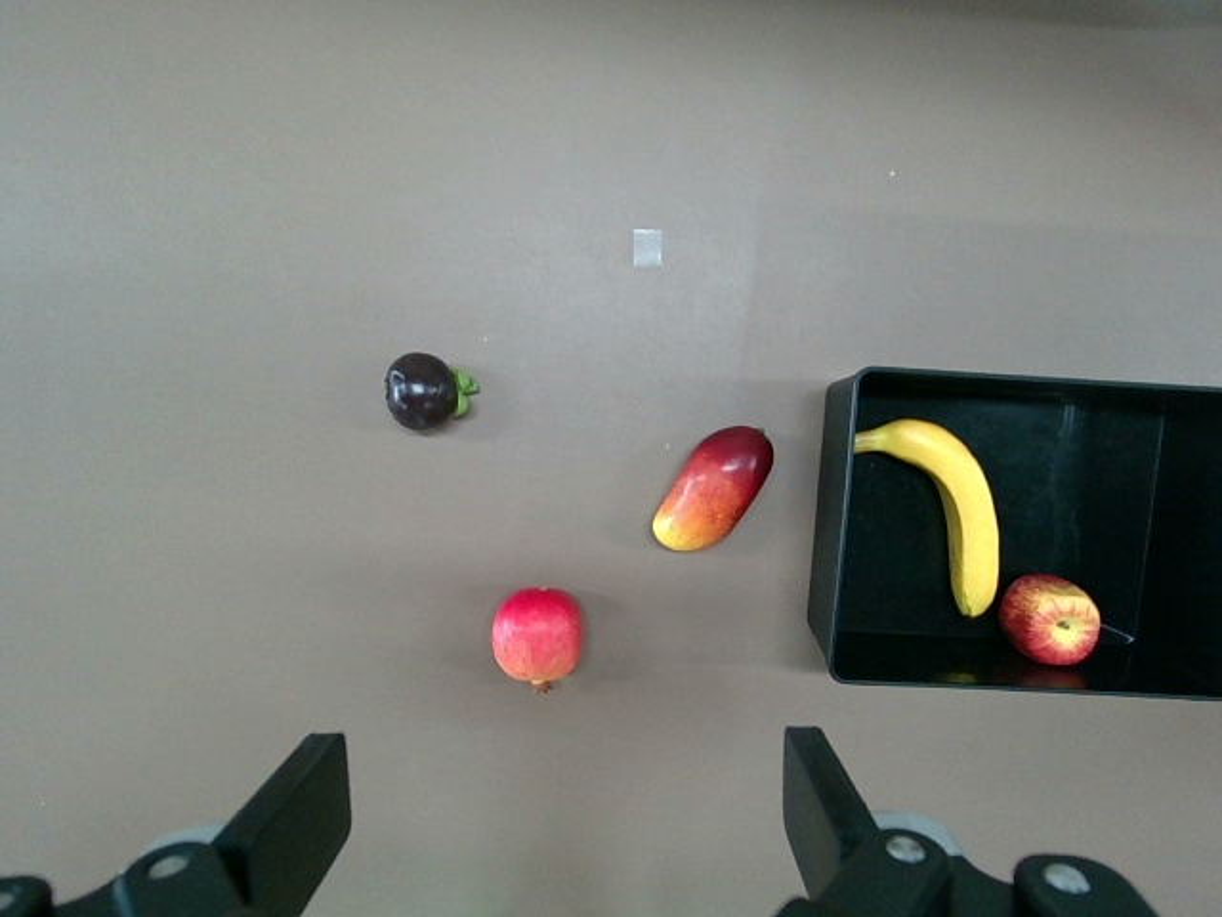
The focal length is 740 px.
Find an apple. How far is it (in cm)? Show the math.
Position in the image: (1051, 619)
Endpoints: (1030, 658), (1068, 581)
Size in pixels = √((1068 − 1030)² + (658 − 581)²) = 86 px
Real size ≈ 7.2 cm
Distance from the camera = focal length × real size ÷ size in pixels = 740 × 7.2 ÷ 86 = 62.0 cm
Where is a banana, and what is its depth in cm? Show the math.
Position in the image: (923, 444)
Endpoints: (894, 422), (998, 580)
Size in pixels = √((998 − 894)² + (580 − 422)²) = 189 px
Real size ≈ 16.1 cm
Distance from the camera = focal length × real size ÷ size in pixels = 740 × 16.1 ÷ 189 = 63.0 cm
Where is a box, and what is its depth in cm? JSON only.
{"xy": [1104, 469], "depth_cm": 64.9}
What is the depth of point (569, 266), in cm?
62.3
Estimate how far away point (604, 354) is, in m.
0.631
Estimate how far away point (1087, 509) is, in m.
0.652
